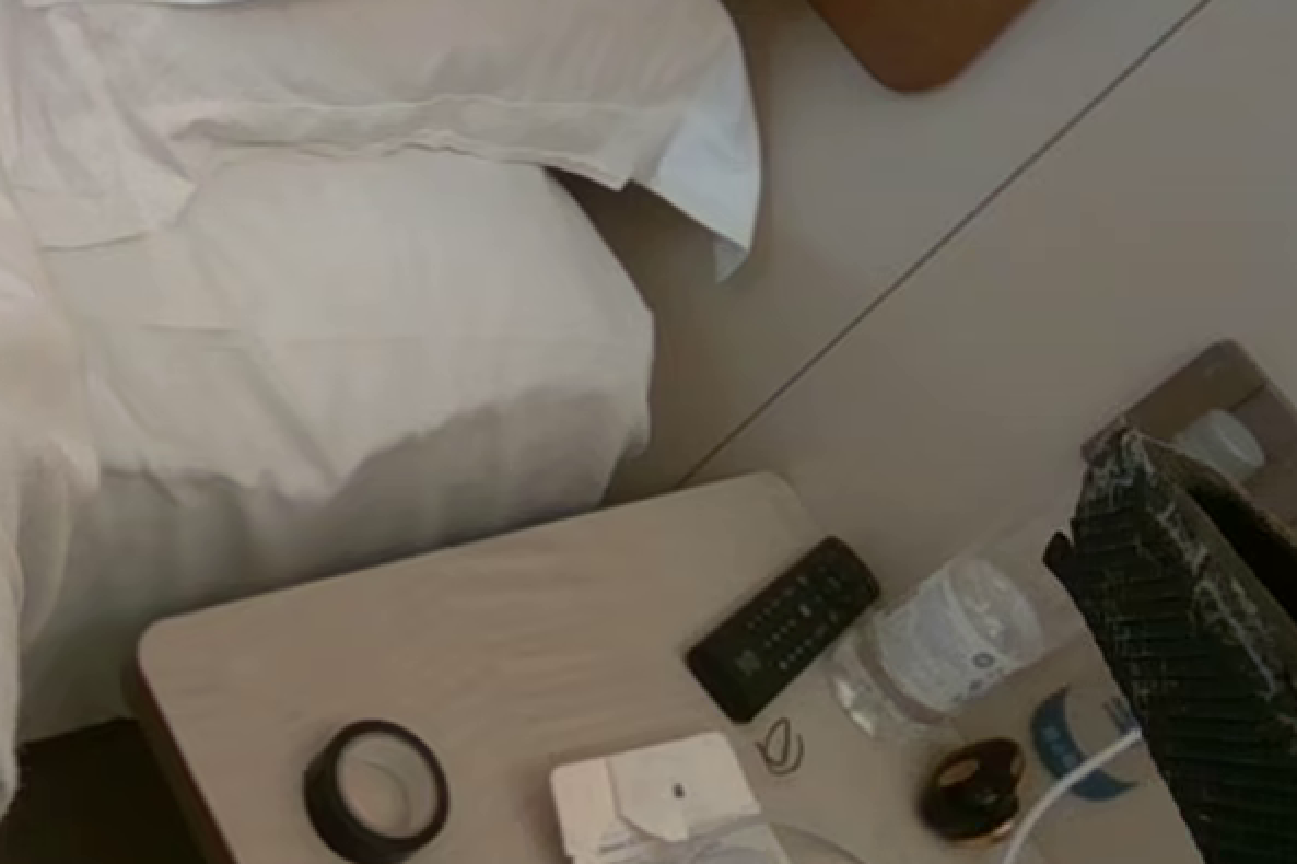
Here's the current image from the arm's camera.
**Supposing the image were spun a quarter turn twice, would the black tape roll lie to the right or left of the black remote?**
Right.

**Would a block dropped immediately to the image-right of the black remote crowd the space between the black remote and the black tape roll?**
No.

